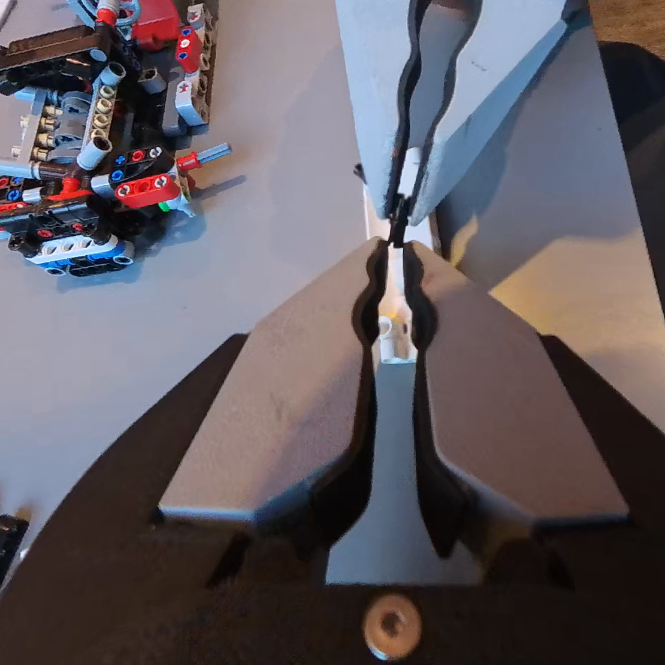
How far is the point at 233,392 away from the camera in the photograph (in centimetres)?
8.7

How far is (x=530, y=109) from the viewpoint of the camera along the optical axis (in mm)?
191

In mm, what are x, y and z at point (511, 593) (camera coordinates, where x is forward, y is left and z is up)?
(53, -20, -28)

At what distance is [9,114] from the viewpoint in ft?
0.93

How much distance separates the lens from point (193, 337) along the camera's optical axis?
205 mm

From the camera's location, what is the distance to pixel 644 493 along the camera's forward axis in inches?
2.50

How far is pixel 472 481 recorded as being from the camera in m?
0.07

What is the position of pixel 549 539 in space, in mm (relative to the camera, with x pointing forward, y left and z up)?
(61, -28, -26)

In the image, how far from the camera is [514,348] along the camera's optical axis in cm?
8.8

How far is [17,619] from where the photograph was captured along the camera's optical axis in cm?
6.2

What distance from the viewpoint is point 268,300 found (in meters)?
0.20

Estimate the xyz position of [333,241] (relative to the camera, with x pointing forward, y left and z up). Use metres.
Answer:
(0.200, -0.002, 0.039)
